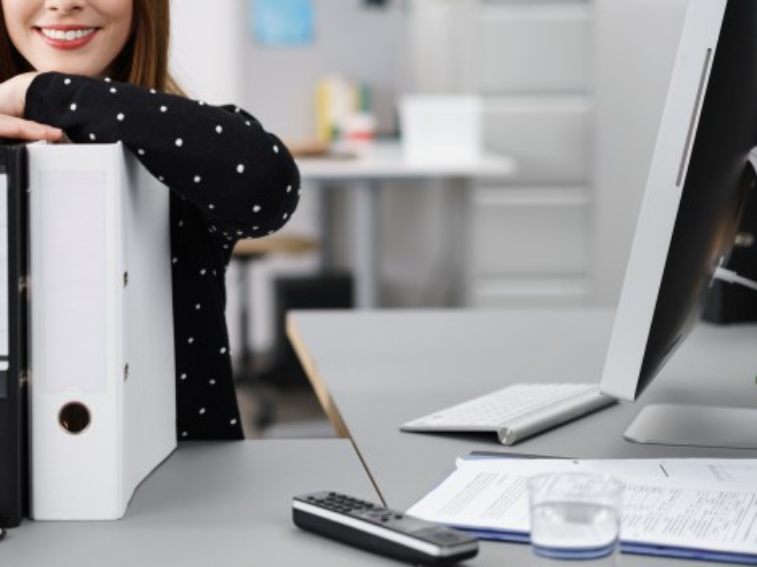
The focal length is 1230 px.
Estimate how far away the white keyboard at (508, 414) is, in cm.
125.5
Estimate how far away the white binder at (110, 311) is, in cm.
94.0
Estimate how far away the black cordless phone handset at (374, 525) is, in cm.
88.1
